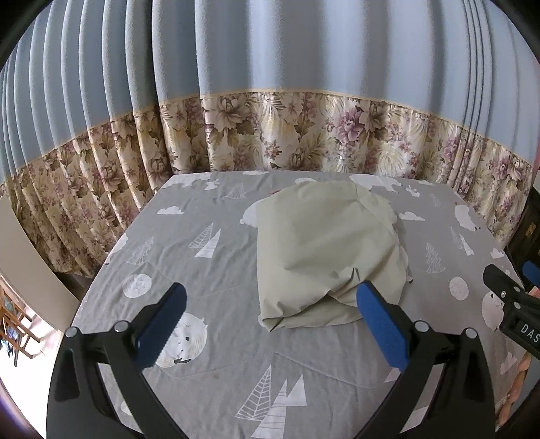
How far away from the viewer does the folded garment @ 324,250 sit? Roughly 0.255 m
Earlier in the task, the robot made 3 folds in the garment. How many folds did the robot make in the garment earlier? The robot made 3 folds in the garment earlier.
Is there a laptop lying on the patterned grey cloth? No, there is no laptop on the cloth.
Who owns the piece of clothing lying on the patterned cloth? I can't tell from the photo who owns it.
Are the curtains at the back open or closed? Closed
Camera-to-bed @ 209,338 range? Roughly 0.240 m
